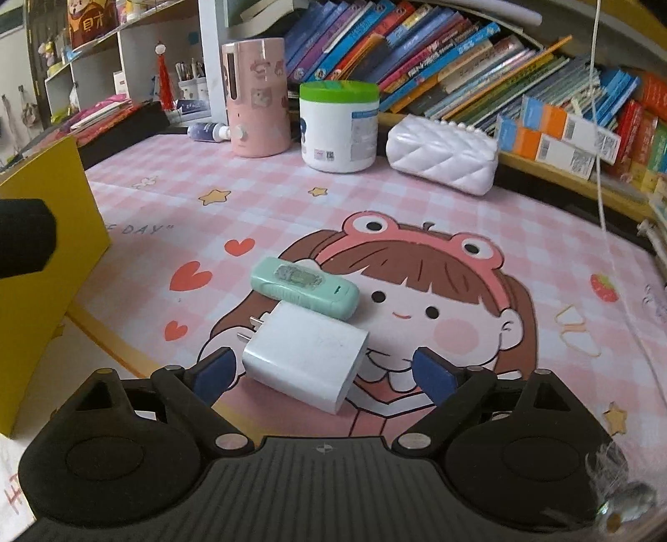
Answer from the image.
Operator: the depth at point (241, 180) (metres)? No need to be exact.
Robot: Close to 0.33 metres.
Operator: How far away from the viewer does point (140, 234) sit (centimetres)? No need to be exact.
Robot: 26 centimetres from the camera.
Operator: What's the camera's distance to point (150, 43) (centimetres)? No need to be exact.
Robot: Point (150, 43) sits about 57 centimetres away.
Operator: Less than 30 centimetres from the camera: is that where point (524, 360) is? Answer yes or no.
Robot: yes
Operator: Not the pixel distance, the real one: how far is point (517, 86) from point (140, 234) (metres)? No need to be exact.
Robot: Roughly 0.49 metres.
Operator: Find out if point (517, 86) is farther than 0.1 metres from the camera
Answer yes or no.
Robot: yes
